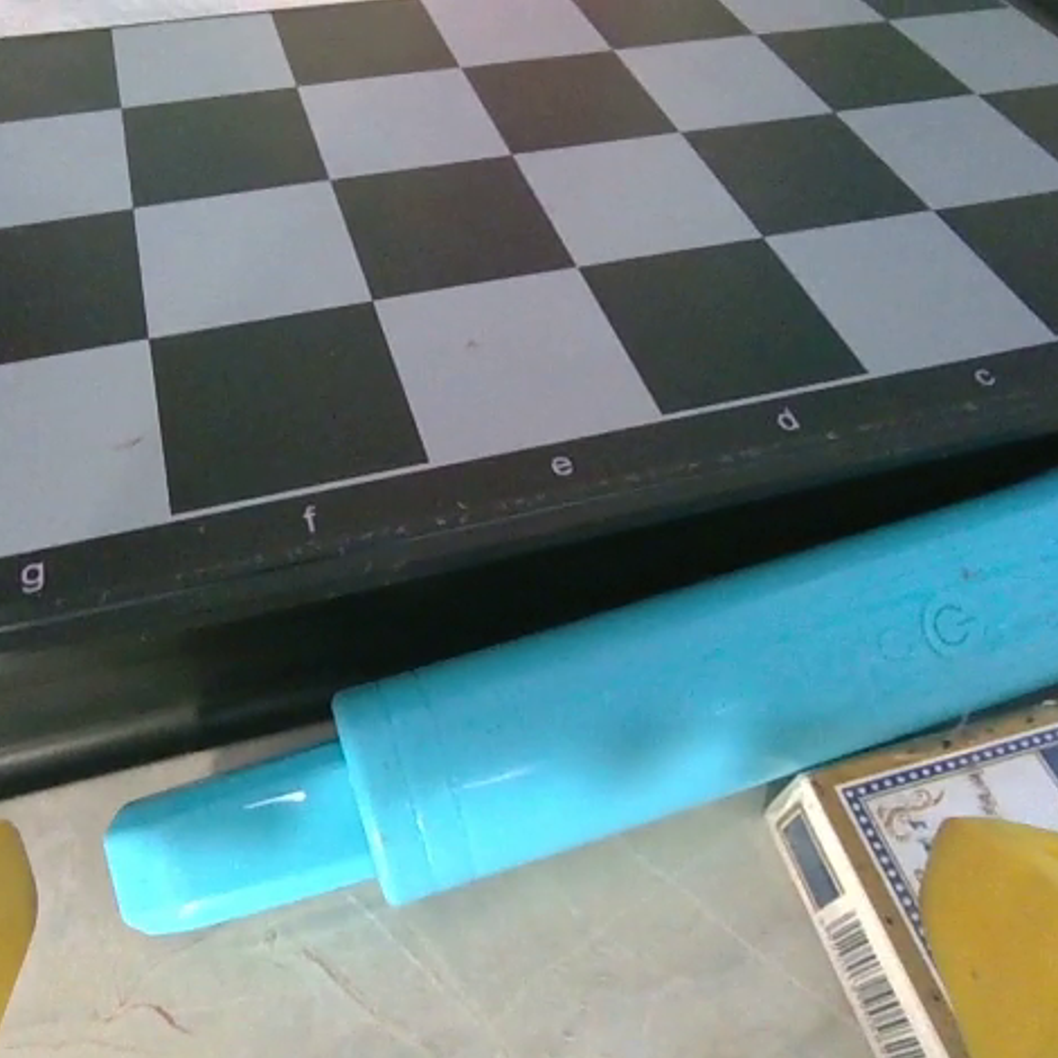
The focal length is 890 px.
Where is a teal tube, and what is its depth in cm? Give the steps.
Location: (705, 694)
Opposite edges: (642, 602), (708, 800)
Size in pixels = √((708 − 642)² + (800 − 602)²) = 209 px
Real size ≈ 3.1 cm
Distance = focal length × real size / size in pixels = 890 × 3.1 / 209 = 13.2 cm
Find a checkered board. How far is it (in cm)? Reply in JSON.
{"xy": [437, 221], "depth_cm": 17.6}
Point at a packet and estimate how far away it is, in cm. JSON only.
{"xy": [1023, 748], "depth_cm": 13.6}
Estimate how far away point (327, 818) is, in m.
0.120
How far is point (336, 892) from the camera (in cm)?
13.9
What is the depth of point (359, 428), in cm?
14.2
